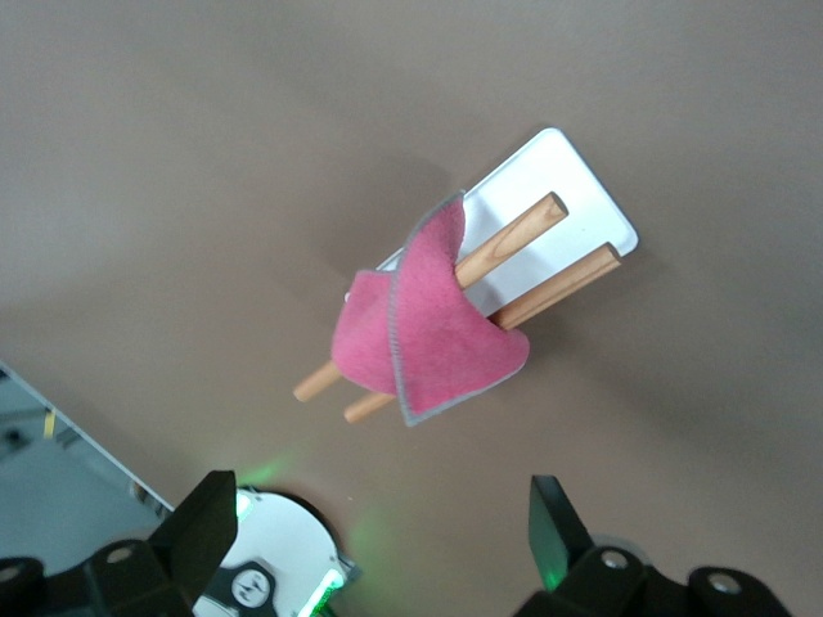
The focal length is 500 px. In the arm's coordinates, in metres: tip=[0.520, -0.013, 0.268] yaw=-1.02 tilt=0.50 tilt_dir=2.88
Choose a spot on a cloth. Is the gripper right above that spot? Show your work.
Cloth: pixel (413, 341)
Where the gripper would land: (501, 304)
Gap right in the image ≈ -0.043 m
Gap up in the image ≈ -0.012 m
Image right, in the arm's axes = (cos(yaw), sin(yaw)) = (cos(-1.02), sin(-1.02)) = (0.523, -0.852)
Image up, in the arm's axes = (-sin(yaw), cos(yaw)) = (0.852, 0.523)
Move = gap right × image right + gap up × image up = -0.043 × (0.523, -0.852) + (-0.012) × (0.852, 0.523) = (-0.033, 0.030) m
New position = tip + move = (0.520, -0.013) + (-0.033, 0.030) = (0.487, 0.017) m
Length of the move = √((-0.033)² + 0.030²) = 0.045 m
Lined up (within 0.02 m)? 0.045 ≥ 0.02, so no
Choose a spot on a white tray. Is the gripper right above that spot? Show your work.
White tray: pixel (547, 166)
Where the gripper would land: (501, 304)
Gap right in the image ≈ 0.011 m
Gap up in the image ≈ 0.073 m
Image right, in the arm's axes = (cos(yaw), sin(yaw)) = (cos(-1.02), sin(-1.02)) = (0.523, -0.852)
Image up, in the arm's axes = (-sin(yaw), cos(yaw)) = (0.852, 0.523)
Move = gap right × image right + gap up × image up = 0.011 × (0.523, -0.852) + 0.073 × (0.852, 0.523) = (0.068, 0.029) m
New position = tip + move = (0.520, -0.013) + (0.068, 0.029) = (0.588, 0.016) m
Length of the move = √(0.068² + 0.029²) = 0.074 m
Lined up (within 0.02 m)? 0.074 ≥ 0.02, so no
